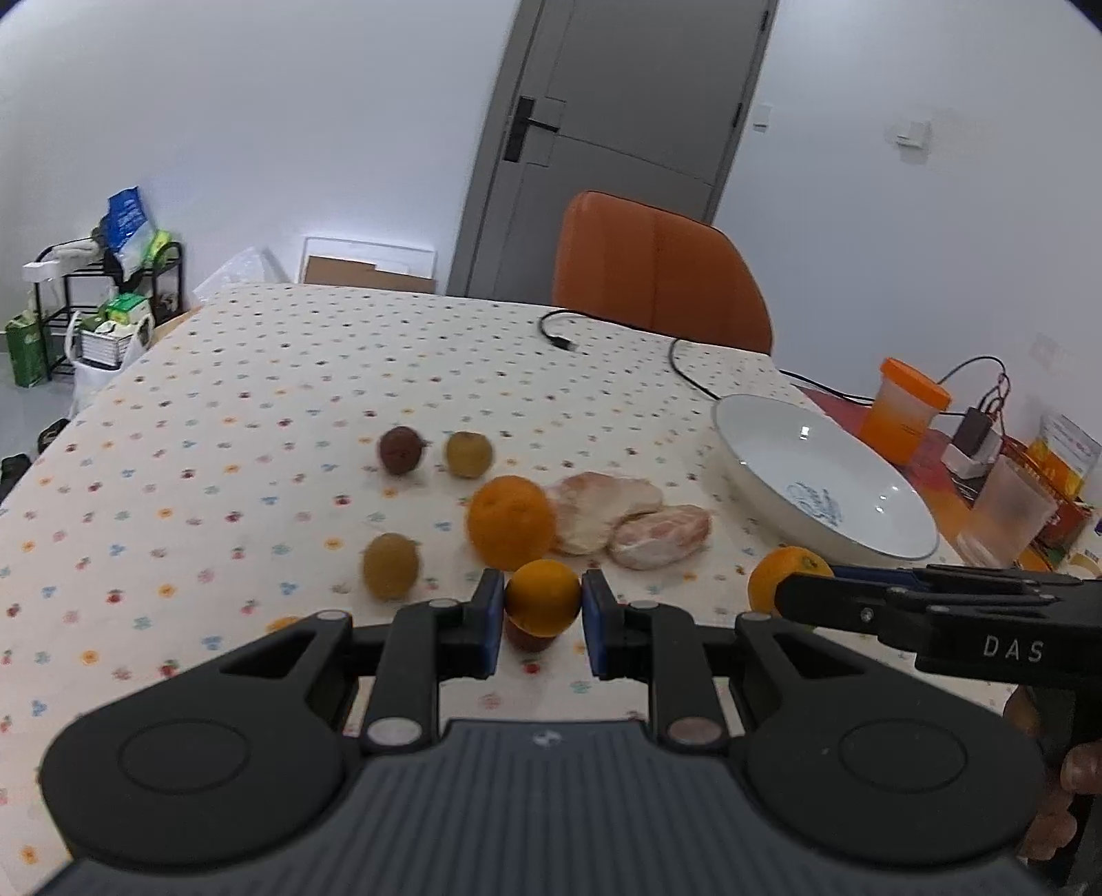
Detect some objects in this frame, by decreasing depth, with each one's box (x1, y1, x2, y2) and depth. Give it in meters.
1. gray door: [457, 0, 771, 303]; 1.427 m
2. white plastic bag: [192, 247, 286, 303]; 1.334 m
3. brown leather chair: [552, 192, 773, 354]; 0.714 m
4. orange plastic cup: [857, 358, 952, 466]; 0.490 m
5. white bowl: [713, 395, 939, 566]; 0.380 m
6. brown round fruit: [445, 431, 494, 479]; 0.277 m
7. brown round fruit: [378, 427, 424, 476]; 0.264 m
8. raw meat piece: [548, 471, 663, 556]; 0.263 m
9. raw meat piece: [609, 505, 711, 570]; 0.254 m
10. brown round fruit: [503, 613, 557, 654]; 0.196 m
11. brown round fruit: [363, 533, 421, 600]; 0.196 m

